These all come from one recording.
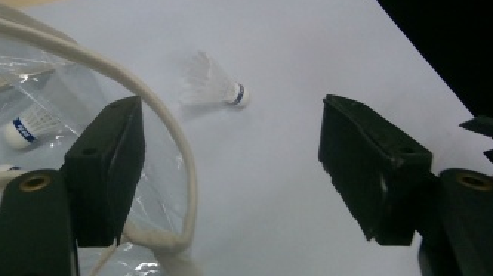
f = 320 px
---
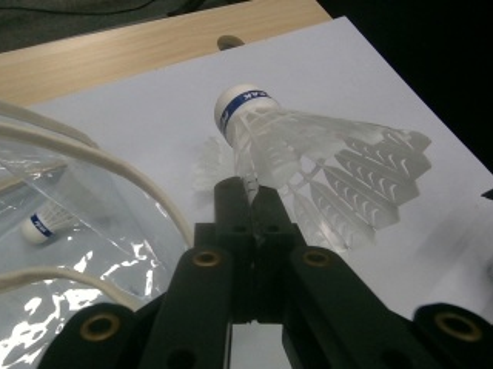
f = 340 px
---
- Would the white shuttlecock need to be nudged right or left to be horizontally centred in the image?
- Right
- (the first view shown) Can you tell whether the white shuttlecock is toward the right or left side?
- Left
